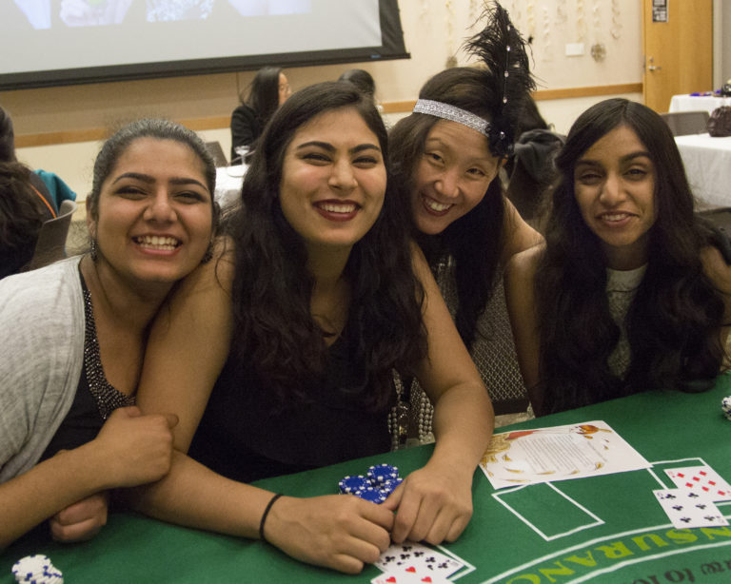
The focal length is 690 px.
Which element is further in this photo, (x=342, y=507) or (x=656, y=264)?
(x=656, y=264)

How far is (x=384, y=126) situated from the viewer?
1.61 m

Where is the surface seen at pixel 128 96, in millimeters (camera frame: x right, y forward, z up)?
(-2255, 6590, 1865)

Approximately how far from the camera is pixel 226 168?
14.7 feet

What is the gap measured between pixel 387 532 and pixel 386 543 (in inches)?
1.3

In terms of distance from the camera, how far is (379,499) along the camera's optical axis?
3.96ft

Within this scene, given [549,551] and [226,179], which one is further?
[226,179]

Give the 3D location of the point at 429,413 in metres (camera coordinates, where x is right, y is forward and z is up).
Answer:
(0.20, 2.18, -0.38)

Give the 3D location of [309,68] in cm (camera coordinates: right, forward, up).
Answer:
(-56, 699, 227)

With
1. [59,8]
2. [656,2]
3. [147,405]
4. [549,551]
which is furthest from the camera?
[656,2]

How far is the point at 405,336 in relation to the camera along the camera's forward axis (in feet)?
5.28

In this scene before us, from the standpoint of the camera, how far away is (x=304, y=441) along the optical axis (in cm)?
161

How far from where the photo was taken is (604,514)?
3.82ft

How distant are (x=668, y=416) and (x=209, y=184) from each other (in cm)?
112

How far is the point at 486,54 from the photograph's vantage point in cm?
199

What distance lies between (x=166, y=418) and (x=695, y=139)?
4.08 m

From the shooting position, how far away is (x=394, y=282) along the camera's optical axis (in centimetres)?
165

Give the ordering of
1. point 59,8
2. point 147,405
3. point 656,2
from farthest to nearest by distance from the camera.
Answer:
point 656,2 > point 59,8 > point 147,405

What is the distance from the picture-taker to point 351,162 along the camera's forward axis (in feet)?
4.91

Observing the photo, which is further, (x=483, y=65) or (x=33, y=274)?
(x=483, y=65)

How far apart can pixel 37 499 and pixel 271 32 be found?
20.4 ft

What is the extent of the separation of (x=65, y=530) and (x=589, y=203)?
1.40 metres

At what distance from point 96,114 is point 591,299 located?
19.3ft
